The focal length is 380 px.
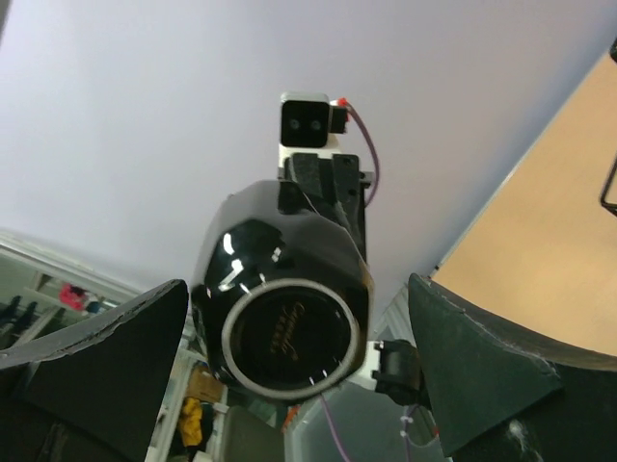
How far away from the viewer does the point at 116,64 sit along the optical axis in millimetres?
639

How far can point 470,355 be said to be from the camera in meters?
0.090

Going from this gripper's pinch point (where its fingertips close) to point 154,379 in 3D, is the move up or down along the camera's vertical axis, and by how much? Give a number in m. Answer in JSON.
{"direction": "down", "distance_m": 0.026}

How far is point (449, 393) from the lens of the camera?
10.4 centimetres

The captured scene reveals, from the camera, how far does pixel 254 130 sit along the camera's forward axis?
704mm

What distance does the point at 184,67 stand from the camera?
0.651 meters

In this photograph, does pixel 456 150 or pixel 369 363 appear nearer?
pixel 369 363

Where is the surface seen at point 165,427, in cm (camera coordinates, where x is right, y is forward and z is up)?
(-77.2, 200.7, -103.5)

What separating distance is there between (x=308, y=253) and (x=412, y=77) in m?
0.679

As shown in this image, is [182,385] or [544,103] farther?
[182,385]

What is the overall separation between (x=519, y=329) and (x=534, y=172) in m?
0.710

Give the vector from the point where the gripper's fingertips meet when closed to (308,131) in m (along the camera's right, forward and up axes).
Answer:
(0.004, 0.172, 0.105)

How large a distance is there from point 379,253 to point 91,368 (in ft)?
2.610

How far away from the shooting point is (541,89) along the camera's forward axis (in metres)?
0.733

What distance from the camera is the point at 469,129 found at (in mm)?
754

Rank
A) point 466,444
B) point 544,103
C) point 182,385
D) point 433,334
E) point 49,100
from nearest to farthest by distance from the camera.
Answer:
point 466,444
point 433,334
point 49,100
point 544,103
point 182,385

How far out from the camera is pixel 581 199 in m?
0.571

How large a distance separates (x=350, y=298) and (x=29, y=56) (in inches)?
29.97

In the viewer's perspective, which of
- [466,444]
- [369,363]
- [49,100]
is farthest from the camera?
[49,100]

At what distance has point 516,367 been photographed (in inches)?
2.77

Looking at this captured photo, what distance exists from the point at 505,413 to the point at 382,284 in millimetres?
825

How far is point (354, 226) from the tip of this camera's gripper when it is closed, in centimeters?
9.3

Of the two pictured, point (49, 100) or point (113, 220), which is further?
point (113, 220)

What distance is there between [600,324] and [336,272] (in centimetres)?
50.4

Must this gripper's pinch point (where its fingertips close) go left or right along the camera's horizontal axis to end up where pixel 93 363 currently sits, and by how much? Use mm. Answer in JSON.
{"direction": "left", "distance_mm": 43}

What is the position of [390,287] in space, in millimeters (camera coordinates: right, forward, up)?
(188, 890, -126)

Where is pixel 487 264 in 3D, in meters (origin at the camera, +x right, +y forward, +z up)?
(0.321, 0.689, -0.056)
